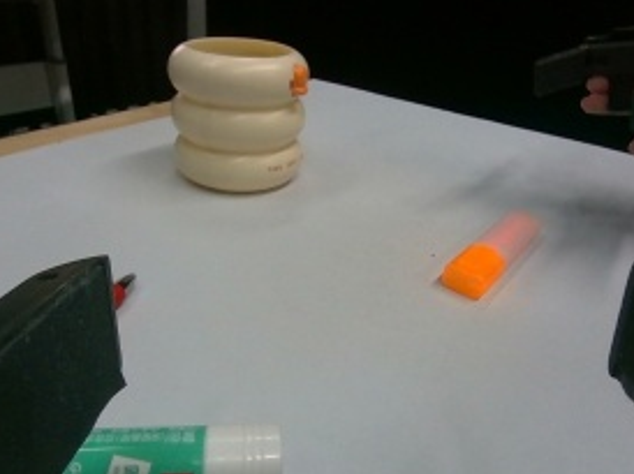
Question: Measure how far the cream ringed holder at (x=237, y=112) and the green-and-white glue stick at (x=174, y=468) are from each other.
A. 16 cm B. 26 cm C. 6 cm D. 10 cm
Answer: B

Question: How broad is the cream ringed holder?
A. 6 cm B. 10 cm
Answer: B

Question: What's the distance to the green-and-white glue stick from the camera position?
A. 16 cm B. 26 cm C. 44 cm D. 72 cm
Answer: A

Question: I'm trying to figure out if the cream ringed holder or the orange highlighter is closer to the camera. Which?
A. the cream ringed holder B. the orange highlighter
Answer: B

